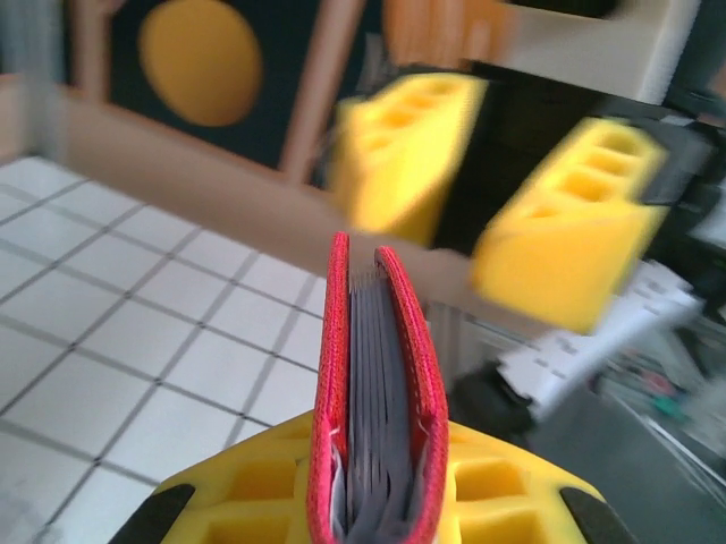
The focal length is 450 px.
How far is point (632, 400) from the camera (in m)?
0.760
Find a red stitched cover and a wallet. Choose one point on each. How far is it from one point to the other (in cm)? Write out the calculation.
Red stitched cover: pixel (427, 408), depth ~ 6.3 cm
Wallet: pixel (379, 441), depth ~ 6.4 cm
Gap across the image ~ 0.8 cm
Depth gap = 6.4 - 6.3 = 0.1 cm
Distance = sqrt(gap across the image**2 + depth gap**2) = sqrt(0.8**2 + 0.1**2) = 0.8 cm
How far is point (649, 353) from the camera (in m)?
0.914
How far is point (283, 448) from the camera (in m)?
0.076
